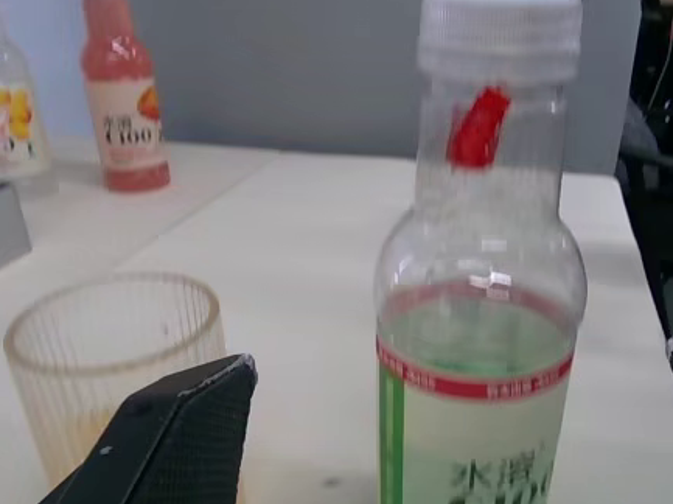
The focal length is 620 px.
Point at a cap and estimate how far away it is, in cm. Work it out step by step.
Location: (485, 33)
Endpoints: (420, 35), (578, 35)
Size in pixels = 578 - 420 = 158 px
True size ≈ 3.8 cm
Distance from the camera = focal length × true size / size in pixels = 620 × 3.8 / 158 = 14.9 cm
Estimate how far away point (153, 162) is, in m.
0.589
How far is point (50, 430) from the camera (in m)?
0.189
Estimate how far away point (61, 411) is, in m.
0.184
